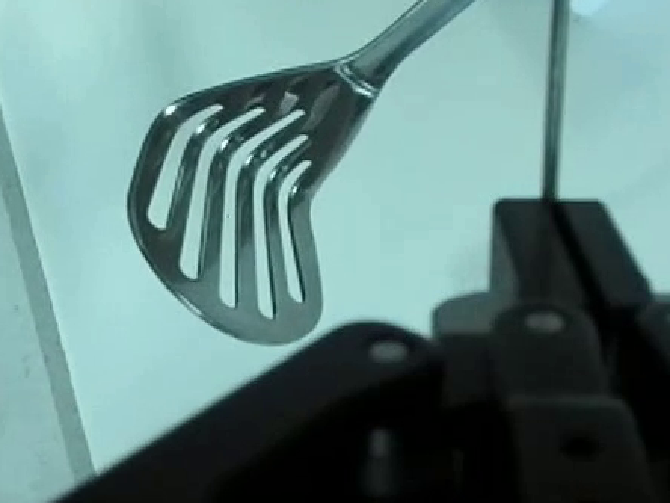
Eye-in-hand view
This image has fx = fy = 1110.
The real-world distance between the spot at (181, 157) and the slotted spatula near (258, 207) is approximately 1.3 in.
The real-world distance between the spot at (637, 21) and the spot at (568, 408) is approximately 15.7 in.
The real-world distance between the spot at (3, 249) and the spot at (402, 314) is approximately 13.3 in.
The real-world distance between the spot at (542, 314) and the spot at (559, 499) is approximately 1.6 in.
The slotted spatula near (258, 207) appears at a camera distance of 15.9 in.
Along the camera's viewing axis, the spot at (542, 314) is 5.1 in out.
